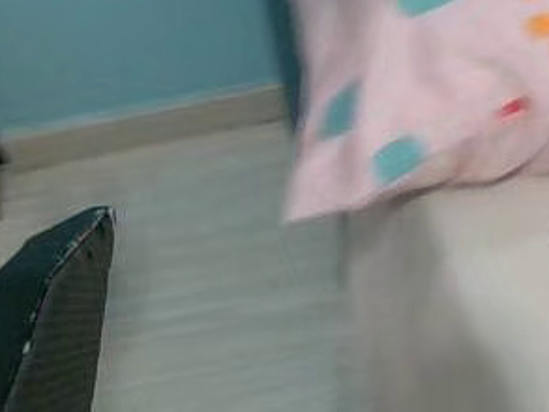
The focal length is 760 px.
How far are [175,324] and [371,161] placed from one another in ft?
1.814

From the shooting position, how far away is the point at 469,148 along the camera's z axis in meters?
0.395

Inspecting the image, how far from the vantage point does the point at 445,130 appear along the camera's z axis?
39.4 cm

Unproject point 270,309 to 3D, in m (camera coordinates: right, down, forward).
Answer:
(-0.004, 0.120, 0.912)

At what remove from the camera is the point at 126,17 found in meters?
0.900

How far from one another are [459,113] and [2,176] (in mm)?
823

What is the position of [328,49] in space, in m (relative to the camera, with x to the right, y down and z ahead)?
(0.034, -0.099, 0.475)

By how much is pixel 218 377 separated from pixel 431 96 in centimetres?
55.7

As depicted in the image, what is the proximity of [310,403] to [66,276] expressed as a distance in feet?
2.620

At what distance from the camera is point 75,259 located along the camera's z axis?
0.093 meters

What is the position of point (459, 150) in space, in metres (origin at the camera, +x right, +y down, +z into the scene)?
(0.096, -0.029, 0.395)

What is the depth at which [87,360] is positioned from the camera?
9.7 centimetres

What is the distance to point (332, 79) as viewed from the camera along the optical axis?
45.7cm

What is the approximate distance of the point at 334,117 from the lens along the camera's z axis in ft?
1.441

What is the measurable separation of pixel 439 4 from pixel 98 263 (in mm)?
344

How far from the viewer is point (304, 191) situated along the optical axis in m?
0.433

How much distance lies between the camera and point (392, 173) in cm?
40.4
